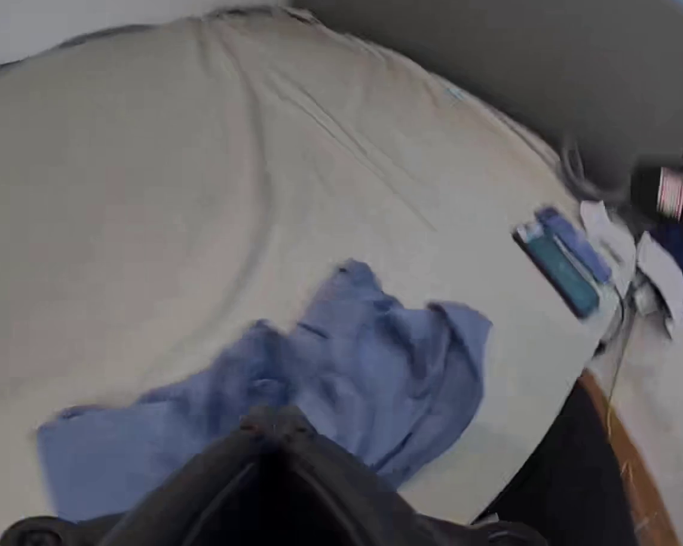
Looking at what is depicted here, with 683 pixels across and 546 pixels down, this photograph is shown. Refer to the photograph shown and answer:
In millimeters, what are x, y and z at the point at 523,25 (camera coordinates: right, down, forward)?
(455, -557, 588)

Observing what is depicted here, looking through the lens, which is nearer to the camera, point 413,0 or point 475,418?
point 475,418

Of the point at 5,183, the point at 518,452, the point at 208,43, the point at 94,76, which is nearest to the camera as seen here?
the point at 518,452

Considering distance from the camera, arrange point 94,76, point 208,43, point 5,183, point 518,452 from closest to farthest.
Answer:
1. point 518,452
2. point 5,183
3. point 94,76
4. point 208,43

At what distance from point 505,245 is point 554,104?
48.0 cm

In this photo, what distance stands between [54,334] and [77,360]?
0.04m

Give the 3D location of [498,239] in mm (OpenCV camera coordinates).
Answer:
(224, -45, 455)

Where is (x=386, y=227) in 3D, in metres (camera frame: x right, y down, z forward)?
(0.055, -0.054, 0.413)

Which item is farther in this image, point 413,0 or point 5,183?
point 413,0

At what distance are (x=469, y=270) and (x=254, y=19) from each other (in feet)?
3.90

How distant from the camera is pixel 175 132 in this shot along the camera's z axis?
0.45m

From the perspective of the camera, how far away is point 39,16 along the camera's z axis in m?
0.58

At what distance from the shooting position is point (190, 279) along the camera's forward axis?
0.31 metres

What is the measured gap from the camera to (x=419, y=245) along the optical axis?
1.340 feet

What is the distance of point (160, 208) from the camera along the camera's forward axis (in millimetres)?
353

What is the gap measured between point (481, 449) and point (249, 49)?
94.9 cm

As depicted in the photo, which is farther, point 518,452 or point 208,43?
point 208,43

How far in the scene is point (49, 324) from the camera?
9.33 inches

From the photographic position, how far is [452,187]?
0.51 m

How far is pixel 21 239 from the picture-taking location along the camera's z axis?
0.28m

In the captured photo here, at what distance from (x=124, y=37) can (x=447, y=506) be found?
134.6cm

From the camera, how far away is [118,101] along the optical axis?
495 mm

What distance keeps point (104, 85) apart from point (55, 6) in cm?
62.9
